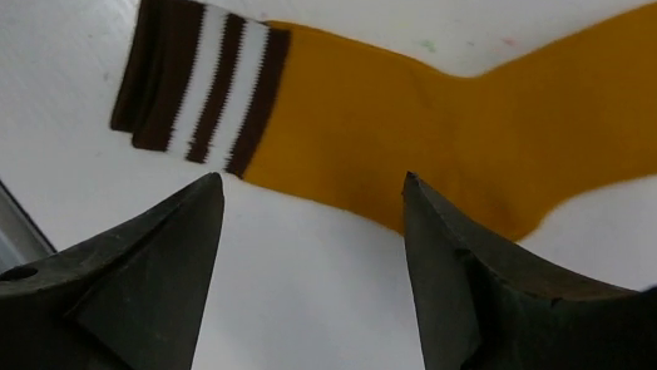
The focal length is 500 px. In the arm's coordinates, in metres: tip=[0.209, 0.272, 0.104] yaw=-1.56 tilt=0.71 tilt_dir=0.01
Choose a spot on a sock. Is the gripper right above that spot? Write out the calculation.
Sock: at (311, 113)
Spot straight below the gripper: (320, 133)
Gap right in the picture ≈ -0.004 m
Gap up in the picture ≈ 0.010 m
Picture right, in the arm's axes = (cos(yaw), sin(yaw)) = (cos(-1.56), sin(-1.56)) = (0.011, -1.000)
Picture up, in the arm's axes = (-sin(yaw), cos(yaw)) = (1.000, 0.011)
Move = gap right × picture right + gap up × picture up = -0.004 × (0.011, -1.000) + 0.010 × (1.000, 0.011) = (0.010, 0.004) m
Goal = tip + move = (0.209, 0.272) + (0.010, 0.004) = (0.219, 0.276) m
Distance to move = √(0.010² + 0.004²) = 0.011 m
Lined up (within 0.02 m)? 0.011 < 0.02, so yes
